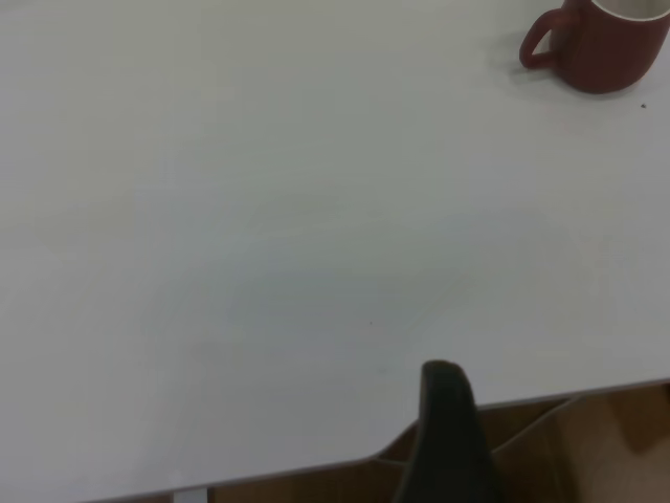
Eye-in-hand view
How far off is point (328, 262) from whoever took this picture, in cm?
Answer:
Close to 51.5 cm.
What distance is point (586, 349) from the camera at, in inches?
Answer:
Around 19.0 in.
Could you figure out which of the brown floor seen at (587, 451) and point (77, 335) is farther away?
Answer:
the brown floor seen at (587, 451)
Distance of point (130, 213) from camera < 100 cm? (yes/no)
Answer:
yes
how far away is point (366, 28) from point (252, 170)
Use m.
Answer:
Close to 0.193 m.
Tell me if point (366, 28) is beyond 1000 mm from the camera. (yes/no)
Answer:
no
